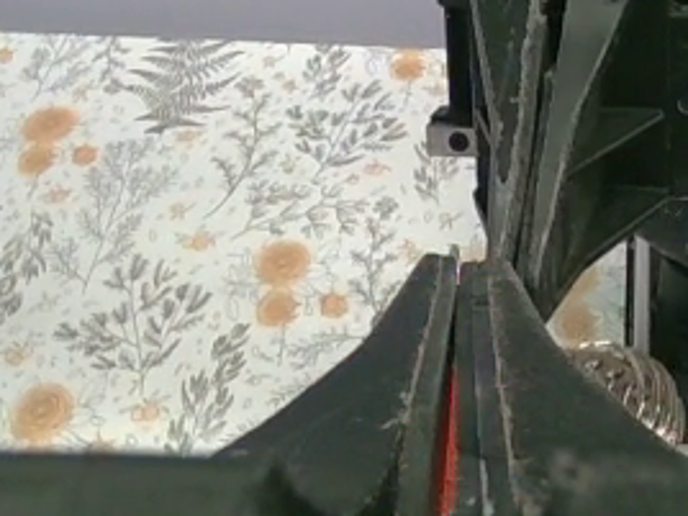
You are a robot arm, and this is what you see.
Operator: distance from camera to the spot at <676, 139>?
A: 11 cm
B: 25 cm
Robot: B: 25 cm
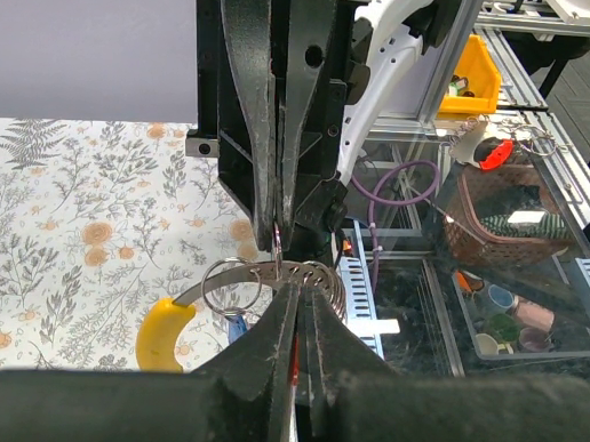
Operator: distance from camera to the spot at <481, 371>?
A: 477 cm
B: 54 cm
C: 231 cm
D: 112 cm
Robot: B: 54 cm
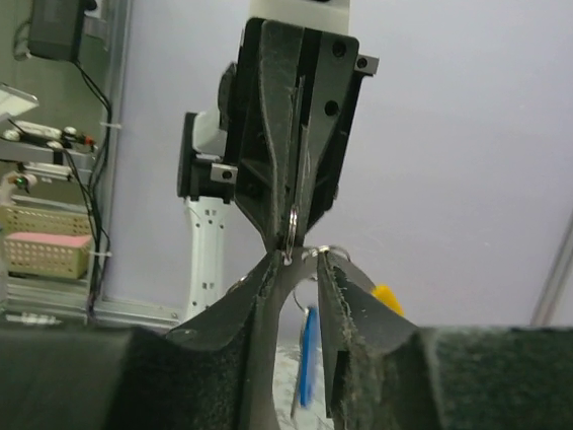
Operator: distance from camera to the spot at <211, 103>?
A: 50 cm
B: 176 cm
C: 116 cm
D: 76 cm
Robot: D: 76 cm
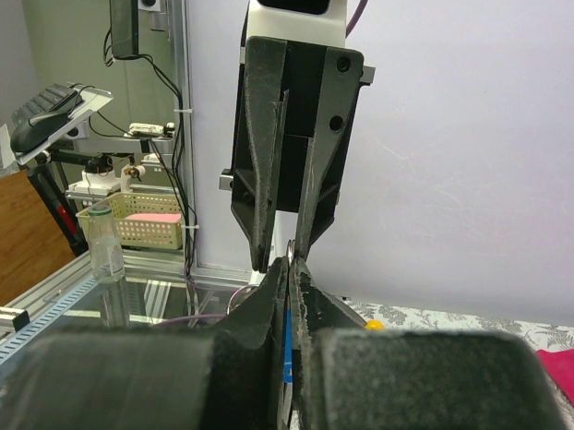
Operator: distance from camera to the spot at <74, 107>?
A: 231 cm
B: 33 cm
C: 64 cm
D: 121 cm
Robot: C: 64 cm
